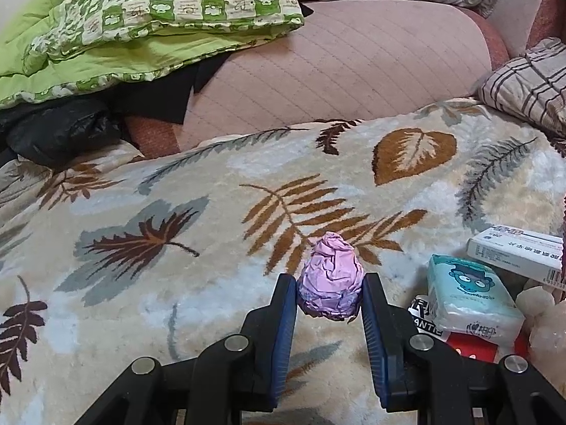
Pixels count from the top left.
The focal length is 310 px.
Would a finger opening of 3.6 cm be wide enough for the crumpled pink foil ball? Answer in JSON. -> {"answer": true}
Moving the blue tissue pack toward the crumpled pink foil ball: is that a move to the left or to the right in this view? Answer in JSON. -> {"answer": "left"}
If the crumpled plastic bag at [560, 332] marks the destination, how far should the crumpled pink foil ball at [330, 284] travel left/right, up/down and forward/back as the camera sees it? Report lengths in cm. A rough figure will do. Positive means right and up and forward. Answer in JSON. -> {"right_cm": 13, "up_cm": -4, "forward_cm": 2}
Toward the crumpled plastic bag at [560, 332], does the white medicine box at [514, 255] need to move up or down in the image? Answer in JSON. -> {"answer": "down"}
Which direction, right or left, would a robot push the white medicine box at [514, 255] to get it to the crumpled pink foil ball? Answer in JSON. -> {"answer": "left"}
